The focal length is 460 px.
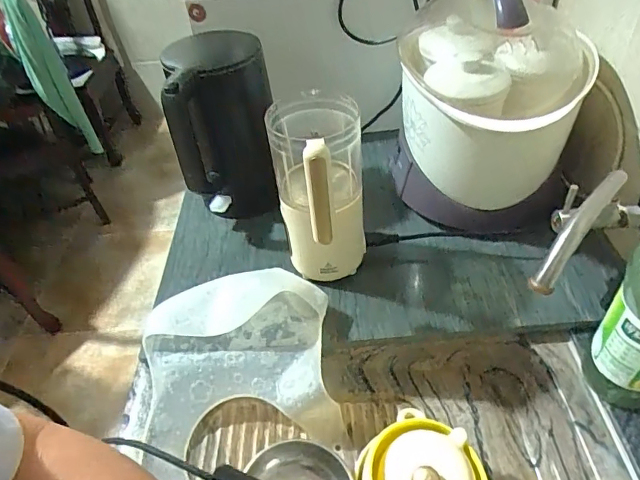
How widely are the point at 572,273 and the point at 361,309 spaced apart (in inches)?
11.60

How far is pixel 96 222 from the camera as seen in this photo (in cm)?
220.3

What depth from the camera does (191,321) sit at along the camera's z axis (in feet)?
1.936

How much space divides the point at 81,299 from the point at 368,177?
144.5 centimetres

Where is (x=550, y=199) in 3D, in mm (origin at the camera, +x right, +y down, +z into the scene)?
(336, -59, 664)

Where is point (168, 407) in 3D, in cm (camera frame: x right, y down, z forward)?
(-18.0, 19.9, 56.1)

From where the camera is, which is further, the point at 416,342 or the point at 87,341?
the point at 87,341

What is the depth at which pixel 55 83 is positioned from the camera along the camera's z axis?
6.212 ft

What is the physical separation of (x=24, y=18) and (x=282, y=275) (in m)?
1.743

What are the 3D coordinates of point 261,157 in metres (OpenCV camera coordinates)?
(-0.084, -0.120, 0.683)

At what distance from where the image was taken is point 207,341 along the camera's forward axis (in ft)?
1.966

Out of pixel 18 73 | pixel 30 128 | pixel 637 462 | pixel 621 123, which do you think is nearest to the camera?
pixel 637 462

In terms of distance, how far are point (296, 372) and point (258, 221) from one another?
0.935 ft

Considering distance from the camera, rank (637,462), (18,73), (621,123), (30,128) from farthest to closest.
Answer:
(30,128), (18,73), (621,123), (637,462)

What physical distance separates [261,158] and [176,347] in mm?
287

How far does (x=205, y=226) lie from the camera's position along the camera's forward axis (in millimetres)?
767

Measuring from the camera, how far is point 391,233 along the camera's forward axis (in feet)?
2.221

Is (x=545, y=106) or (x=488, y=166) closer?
(x=545, y=106)

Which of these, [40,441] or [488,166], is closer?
[40,441]

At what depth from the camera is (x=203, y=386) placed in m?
0.569

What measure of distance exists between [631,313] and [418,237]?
0.290 m

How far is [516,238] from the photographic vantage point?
2.129 feet

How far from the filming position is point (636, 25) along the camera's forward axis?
1.842 feet
